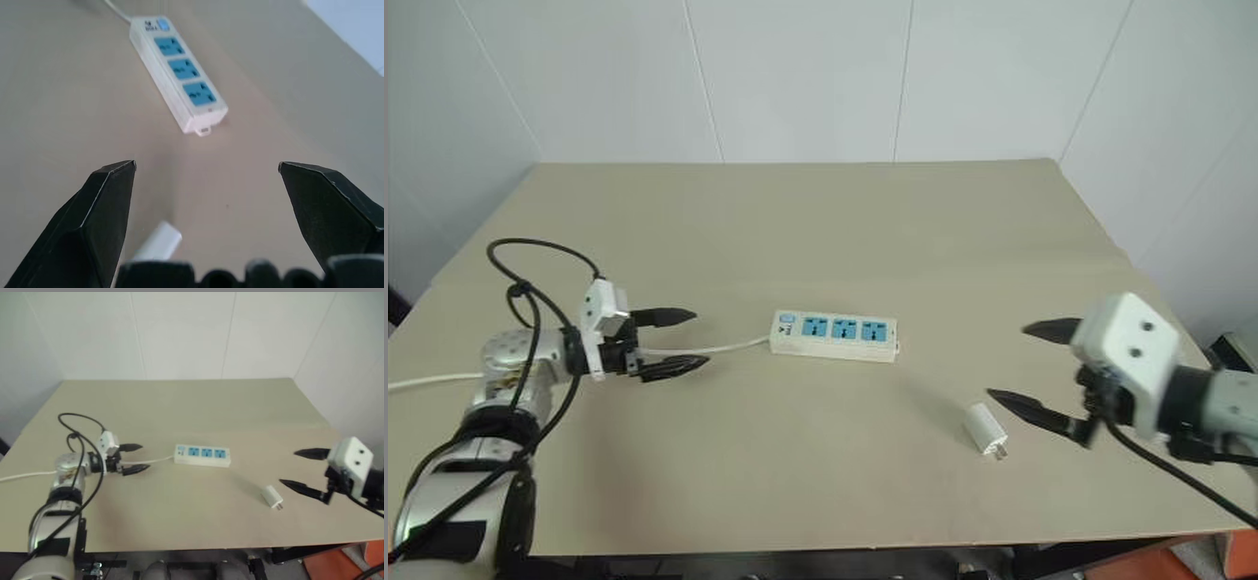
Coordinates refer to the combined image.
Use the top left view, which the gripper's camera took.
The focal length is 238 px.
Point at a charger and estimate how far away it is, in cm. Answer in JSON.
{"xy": [157, 241], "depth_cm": 20.8}
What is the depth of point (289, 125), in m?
0.363
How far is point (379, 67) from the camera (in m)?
0.521
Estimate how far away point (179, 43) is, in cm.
31.4
